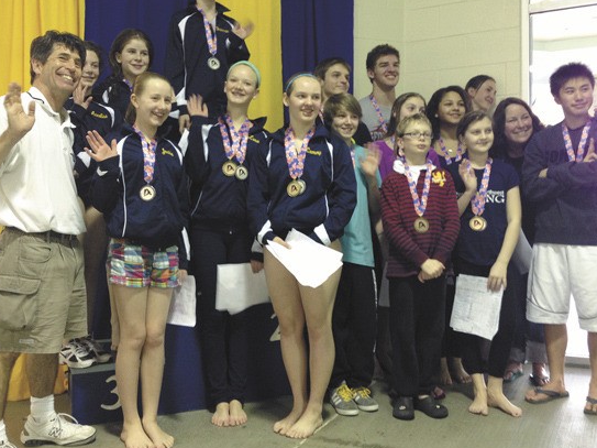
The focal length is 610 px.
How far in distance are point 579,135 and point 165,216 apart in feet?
6.86

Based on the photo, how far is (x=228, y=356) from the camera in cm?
297

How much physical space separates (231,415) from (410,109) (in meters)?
1.81

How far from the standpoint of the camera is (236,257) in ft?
9.45

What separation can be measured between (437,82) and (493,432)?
2.67 meters

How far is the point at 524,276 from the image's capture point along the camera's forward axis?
349 centimetres

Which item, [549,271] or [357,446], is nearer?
[357,446]

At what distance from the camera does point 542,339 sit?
3.60 meters

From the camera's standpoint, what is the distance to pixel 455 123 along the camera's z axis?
3491mm

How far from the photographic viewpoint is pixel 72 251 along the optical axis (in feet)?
8.18

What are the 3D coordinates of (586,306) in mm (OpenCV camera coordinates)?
(1421, 406, 3040)

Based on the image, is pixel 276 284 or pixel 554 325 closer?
pixel 276 284

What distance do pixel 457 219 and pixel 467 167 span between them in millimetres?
305

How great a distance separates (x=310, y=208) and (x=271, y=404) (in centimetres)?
110

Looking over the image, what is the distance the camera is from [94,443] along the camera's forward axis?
8.70ft

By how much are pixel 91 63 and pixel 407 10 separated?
101 inches

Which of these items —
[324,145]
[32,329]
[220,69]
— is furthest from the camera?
[220,69]

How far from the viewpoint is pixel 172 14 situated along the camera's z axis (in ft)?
12.1

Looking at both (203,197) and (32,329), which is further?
(203,197)

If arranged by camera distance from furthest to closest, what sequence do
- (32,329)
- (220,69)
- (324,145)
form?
1. (220,69)
2. (324,145)
3. (32,329)

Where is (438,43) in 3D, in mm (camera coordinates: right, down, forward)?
(1038, -1341, 4534)

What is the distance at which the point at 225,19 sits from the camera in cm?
339

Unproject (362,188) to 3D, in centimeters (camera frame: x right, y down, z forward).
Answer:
(32, -17, 303)
